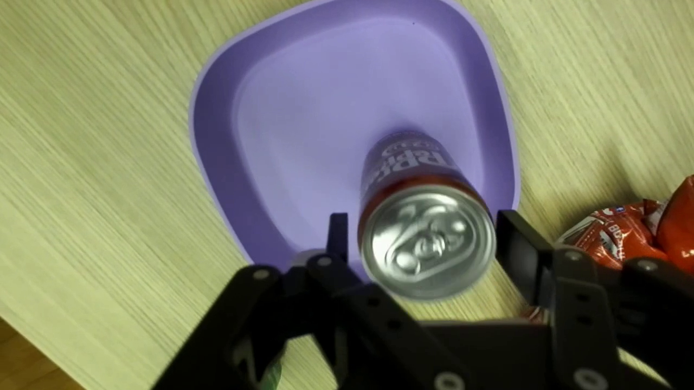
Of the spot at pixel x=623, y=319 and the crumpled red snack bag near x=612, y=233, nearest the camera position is the spot at pixel x=623, y=319.
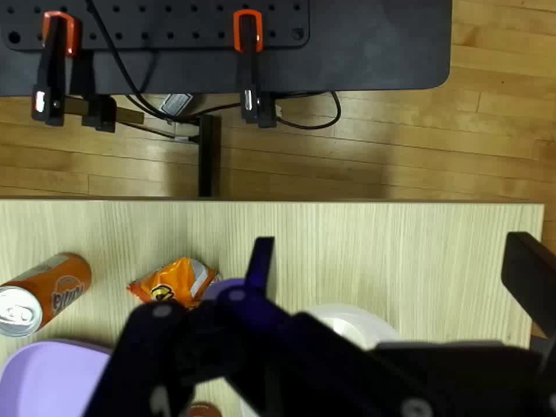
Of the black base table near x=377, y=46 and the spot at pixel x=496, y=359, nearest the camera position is the spot at pixel x=496, y=359.
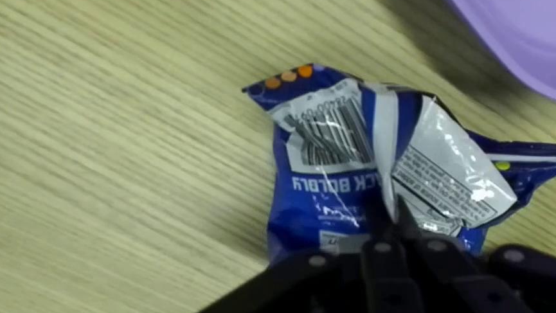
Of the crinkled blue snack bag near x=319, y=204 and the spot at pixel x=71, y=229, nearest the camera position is the crinkled blue snack bag near x=319, y=204.
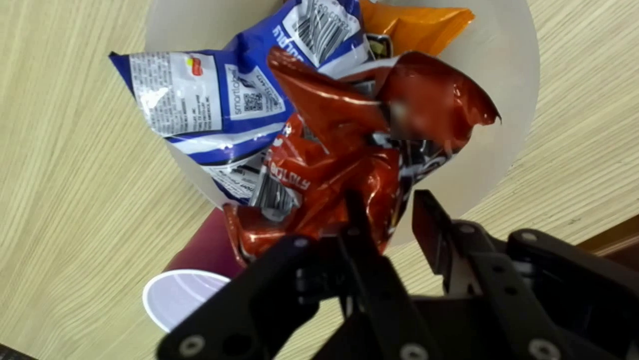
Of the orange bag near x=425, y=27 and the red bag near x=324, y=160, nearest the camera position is the red bag.
